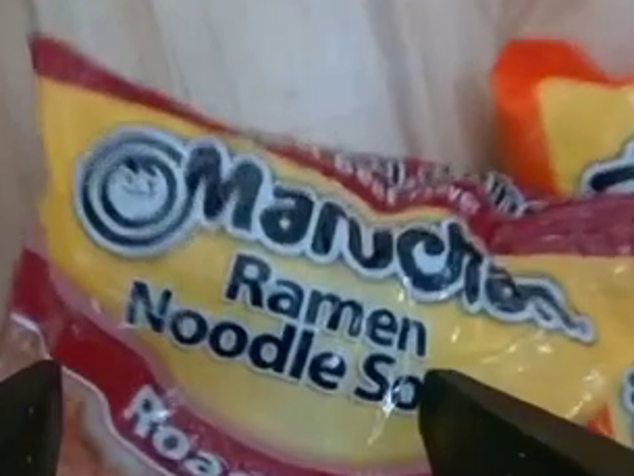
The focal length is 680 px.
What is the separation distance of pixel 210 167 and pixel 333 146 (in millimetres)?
52

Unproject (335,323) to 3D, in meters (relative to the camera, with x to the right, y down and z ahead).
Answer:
(0.003, 0.015, 0.119)

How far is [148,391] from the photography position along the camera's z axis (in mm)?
118

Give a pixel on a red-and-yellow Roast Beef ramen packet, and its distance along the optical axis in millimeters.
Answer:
[308, 381], 117 millimeters

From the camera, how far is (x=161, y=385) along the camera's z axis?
118 millimetres

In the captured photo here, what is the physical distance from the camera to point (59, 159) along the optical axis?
11.9cm

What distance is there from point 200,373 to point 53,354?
32 mm

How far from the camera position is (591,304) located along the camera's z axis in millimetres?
140

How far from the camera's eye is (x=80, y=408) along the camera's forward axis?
125 millimetres

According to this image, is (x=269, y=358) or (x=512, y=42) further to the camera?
(x=512, y=42)

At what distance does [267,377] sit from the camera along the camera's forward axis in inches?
4.58

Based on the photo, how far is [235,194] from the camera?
11.9 centimetres

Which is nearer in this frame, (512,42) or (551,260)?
(551,260)

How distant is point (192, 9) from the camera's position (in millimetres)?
158

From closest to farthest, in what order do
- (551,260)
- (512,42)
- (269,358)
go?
(269,358)
(551,260)
(512,42)

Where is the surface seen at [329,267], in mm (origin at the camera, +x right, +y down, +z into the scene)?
(2, 5, 120)

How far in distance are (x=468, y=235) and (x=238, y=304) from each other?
0.153ft

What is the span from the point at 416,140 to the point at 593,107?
37 millimetres
